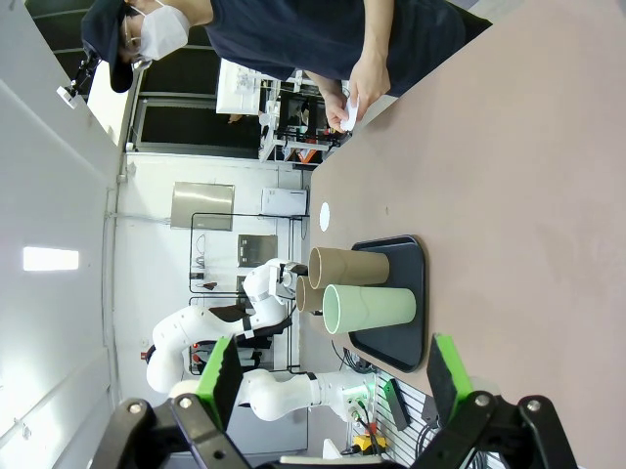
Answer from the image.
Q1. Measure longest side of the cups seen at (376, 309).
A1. 17.7 centimeters.

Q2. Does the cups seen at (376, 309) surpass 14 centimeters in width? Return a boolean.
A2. False

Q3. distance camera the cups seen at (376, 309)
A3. 59.9 centimeters.

